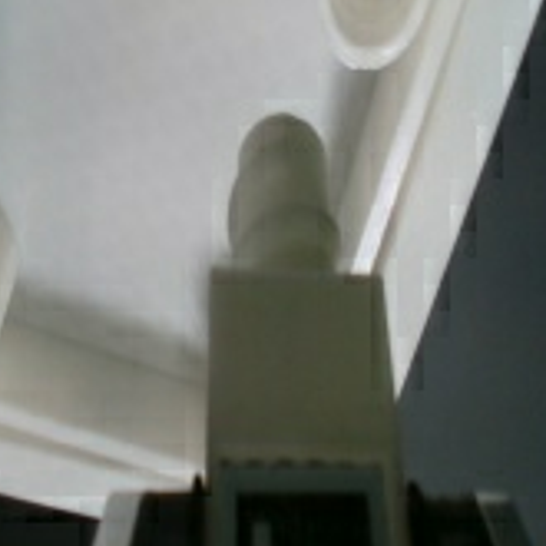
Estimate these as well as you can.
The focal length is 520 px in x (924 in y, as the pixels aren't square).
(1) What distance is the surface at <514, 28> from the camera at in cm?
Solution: 15.6 cm
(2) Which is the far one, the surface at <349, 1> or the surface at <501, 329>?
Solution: The surface at <501, 329>
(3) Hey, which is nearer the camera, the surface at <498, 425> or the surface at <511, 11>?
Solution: The surface at <511, 11>
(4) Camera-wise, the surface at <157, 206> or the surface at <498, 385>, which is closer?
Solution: The surface at <157, 206>
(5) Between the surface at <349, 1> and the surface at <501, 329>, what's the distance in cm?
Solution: 12.5 cm
